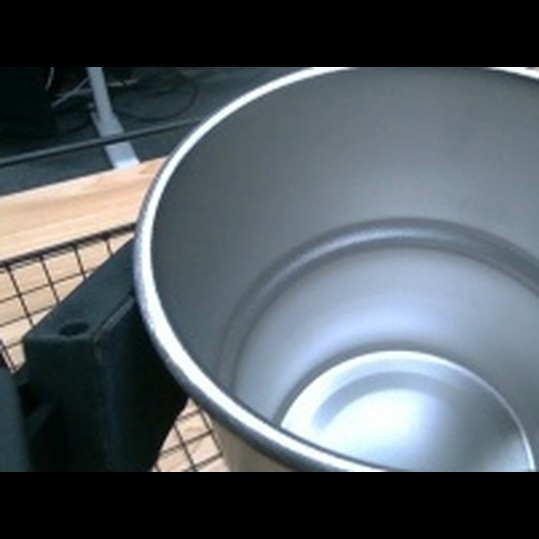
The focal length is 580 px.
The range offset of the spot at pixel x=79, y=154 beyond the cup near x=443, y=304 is 1569 mm.
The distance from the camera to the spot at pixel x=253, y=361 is 105 mm.
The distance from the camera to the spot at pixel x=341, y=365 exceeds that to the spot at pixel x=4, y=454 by 67 mm.
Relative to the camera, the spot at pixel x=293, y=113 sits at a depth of 88 mm.
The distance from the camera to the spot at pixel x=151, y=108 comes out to 1885 mm.
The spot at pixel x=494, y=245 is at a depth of 101 mm.
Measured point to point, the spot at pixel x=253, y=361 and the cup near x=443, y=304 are 40 mm apart.
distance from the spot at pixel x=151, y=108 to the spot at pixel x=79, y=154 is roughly 314 mm
